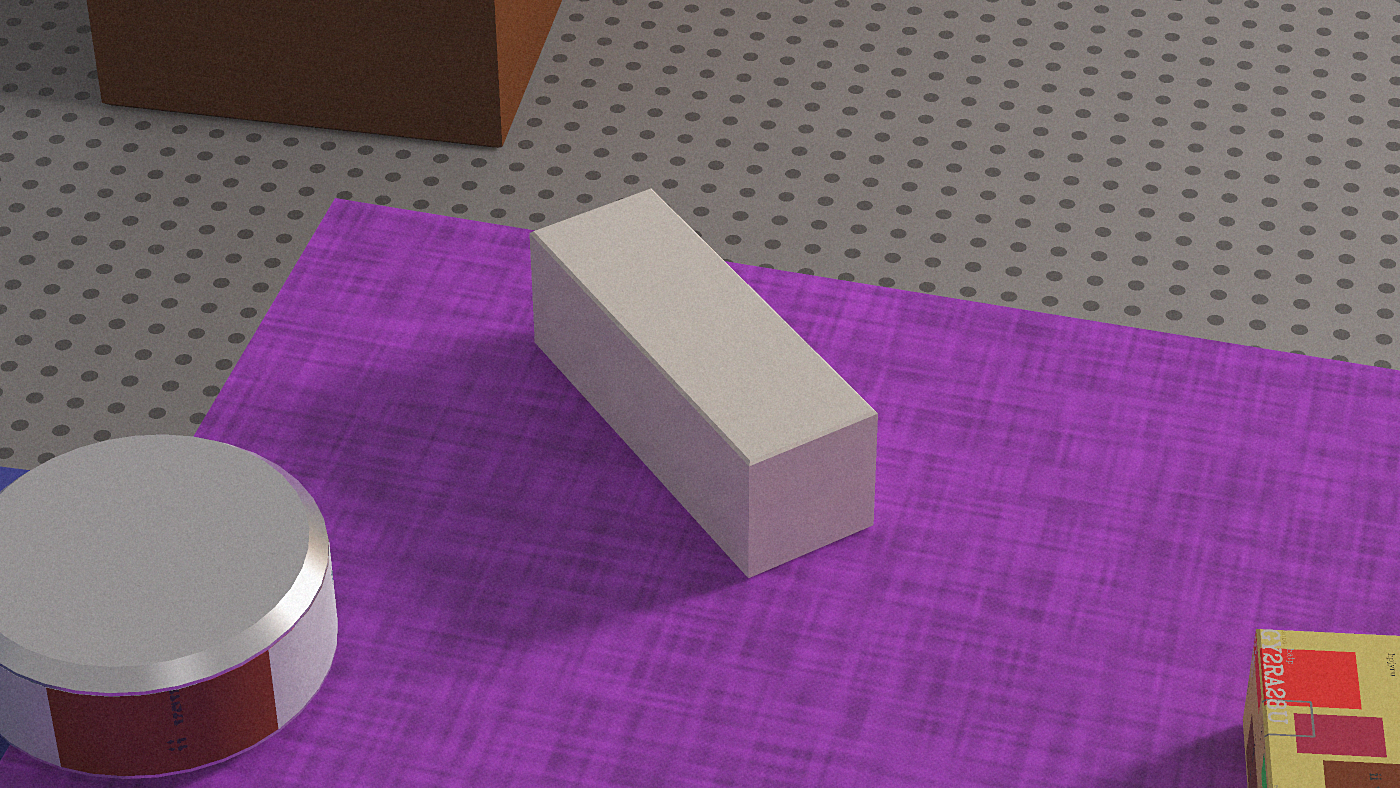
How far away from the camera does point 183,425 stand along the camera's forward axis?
72.33 inches

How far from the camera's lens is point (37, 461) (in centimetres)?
181.4

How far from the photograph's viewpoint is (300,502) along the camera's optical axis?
744mm

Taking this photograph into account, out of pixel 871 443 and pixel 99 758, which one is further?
pixel 871 443

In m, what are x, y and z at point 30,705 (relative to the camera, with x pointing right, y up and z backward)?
(-0.147, -0.068, -0.713)

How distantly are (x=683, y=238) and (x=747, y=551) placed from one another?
0.299ft

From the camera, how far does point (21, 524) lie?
739 millimetres

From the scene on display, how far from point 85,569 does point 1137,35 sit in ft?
4.90

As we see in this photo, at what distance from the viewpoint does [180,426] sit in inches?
72.30

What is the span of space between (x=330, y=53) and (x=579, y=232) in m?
1.22

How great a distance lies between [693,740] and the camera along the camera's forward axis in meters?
0.73

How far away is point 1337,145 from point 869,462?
52.19 inches

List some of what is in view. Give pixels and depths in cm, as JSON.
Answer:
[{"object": "can", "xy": [159, 606], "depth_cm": 71.8}]

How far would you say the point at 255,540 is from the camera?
0.73 meters

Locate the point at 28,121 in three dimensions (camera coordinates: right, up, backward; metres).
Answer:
(-0.426, 0.173, -2.065)

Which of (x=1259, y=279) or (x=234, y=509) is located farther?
(x=1259, y=279)

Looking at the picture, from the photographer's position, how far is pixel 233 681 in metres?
0.71

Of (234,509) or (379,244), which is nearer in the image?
(234,509)
